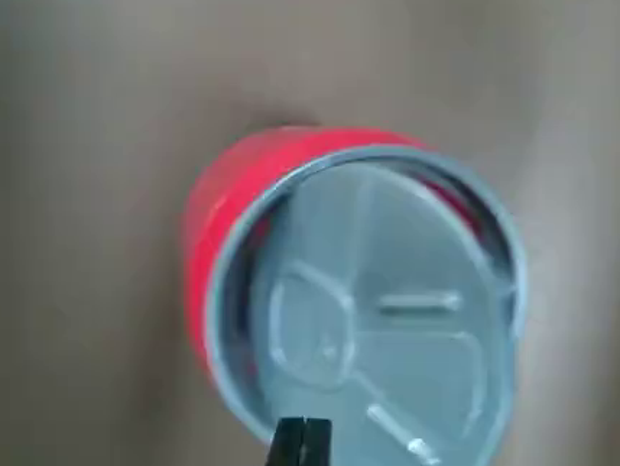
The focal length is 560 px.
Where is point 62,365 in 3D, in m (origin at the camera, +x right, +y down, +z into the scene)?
(-0.195, 0.105, 0.445)

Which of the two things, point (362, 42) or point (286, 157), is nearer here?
point (286, 157)

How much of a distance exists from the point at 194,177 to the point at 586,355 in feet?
1.392

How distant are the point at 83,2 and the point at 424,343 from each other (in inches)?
14.08

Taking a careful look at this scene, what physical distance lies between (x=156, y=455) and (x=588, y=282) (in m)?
0.437

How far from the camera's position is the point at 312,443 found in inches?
5.21

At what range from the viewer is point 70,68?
16.27 inches

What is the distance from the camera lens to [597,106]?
51.2 cm

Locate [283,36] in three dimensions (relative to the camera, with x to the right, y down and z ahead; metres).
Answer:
(-0.019, -0.150, 0.442)

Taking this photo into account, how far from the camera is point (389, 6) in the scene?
456mm

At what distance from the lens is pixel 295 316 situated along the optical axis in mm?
209

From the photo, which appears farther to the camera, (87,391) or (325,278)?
(87,391)

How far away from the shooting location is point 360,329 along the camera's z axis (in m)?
0.192

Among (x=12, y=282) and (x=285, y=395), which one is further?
(x=12, y=282)

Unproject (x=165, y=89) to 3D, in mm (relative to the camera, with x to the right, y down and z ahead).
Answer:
(-107, -107, 430)

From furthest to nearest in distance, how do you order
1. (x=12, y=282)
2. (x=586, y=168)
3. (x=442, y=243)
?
(x=586, y=168)
(x=12, y=282)
(x=442, y=243)

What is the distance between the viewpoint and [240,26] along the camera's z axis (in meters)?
0.434

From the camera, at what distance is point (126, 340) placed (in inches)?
17.84

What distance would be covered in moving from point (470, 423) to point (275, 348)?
0.253ft

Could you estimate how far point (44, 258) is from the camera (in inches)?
16.92

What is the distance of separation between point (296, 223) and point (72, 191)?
277 mm

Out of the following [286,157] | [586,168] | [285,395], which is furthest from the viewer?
[586,168]

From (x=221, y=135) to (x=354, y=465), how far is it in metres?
0.311
